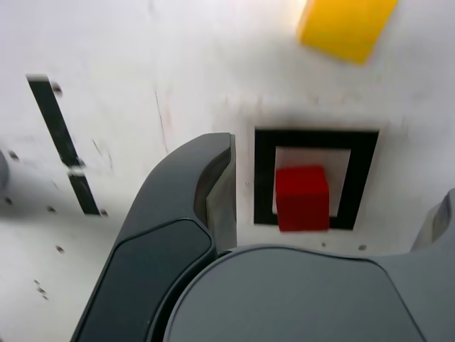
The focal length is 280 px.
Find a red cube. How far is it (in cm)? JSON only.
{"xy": [303, 198], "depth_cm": 21.0}
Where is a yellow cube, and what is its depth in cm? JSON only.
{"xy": [346, 25], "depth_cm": 14.9}
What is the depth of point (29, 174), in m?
0.283
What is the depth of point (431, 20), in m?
0.168
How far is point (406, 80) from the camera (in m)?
0.188
